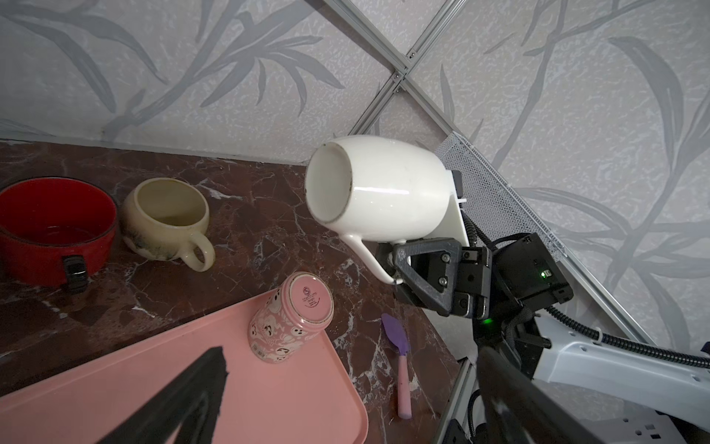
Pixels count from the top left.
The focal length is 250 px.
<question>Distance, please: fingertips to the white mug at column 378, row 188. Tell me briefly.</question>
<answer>Around 0.104 m to the white mug at column 378, row 188.</answer>
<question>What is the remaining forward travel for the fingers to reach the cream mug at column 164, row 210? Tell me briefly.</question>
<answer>Something like 0.280 m.</answer>
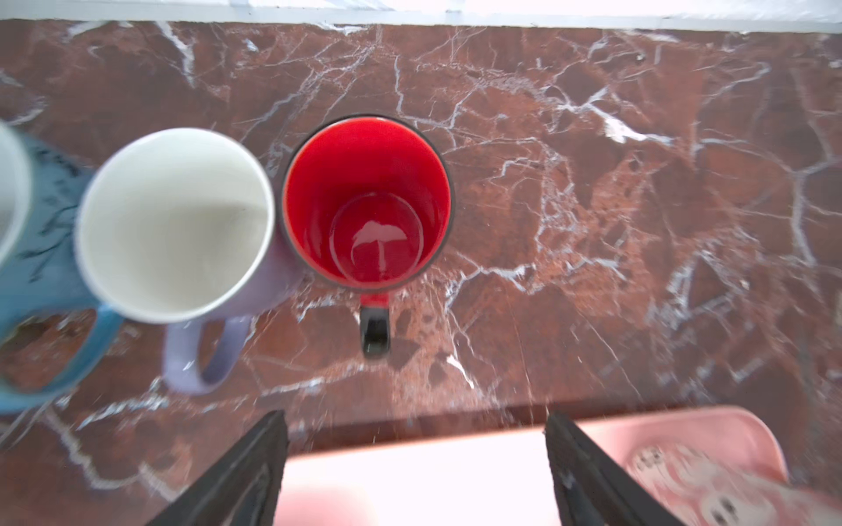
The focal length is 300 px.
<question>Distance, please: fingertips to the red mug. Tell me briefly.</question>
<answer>Around 0.171 m to the red mug.</answer>
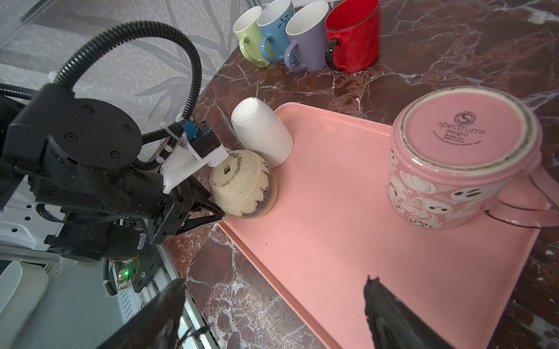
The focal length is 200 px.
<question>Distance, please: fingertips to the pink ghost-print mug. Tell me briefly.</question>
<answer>Around 0.173 m to the pink ghost-print mug.</answer>
